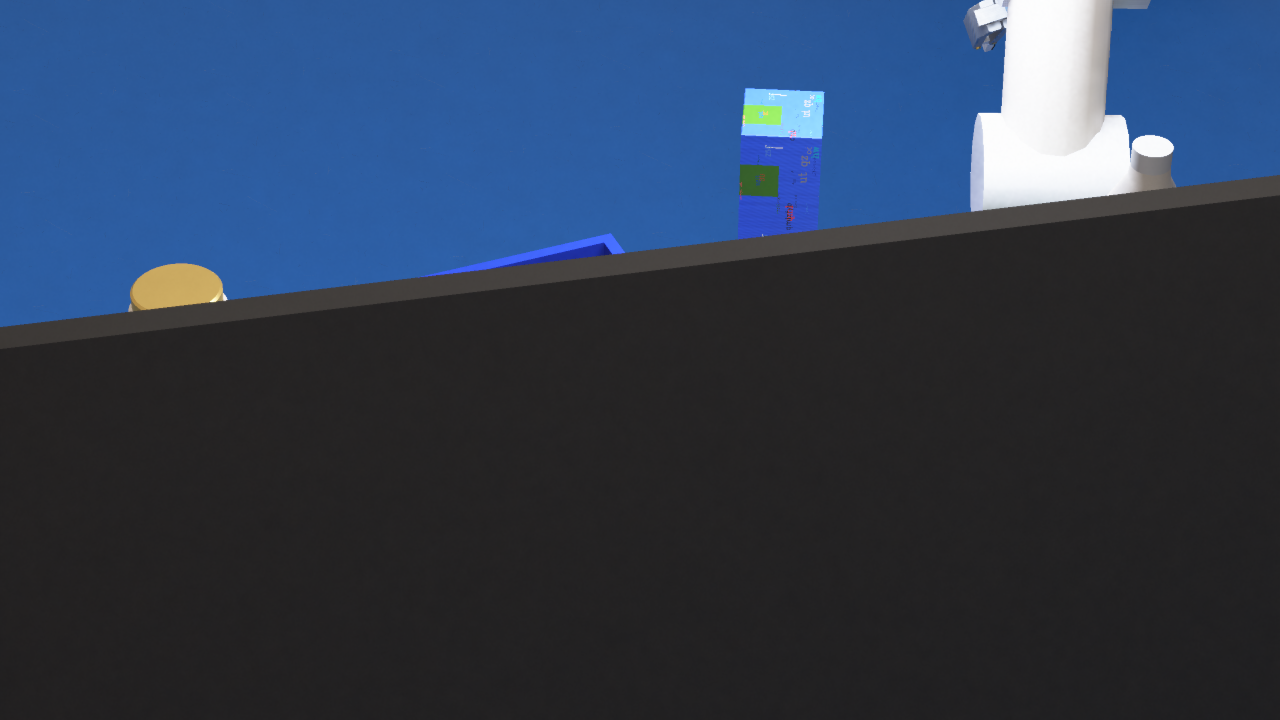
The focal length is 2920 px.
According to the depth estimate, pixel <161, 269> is 2.36 metres from the camera.
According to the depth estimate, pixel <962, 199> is 4.03 metres from the camera.
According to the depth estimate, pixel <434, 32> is 4.39 metres from the camera.
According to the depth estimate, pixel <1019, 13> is 2.30 metres from the camera.
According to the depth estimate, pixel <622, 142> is 4.15 metres from the camera.
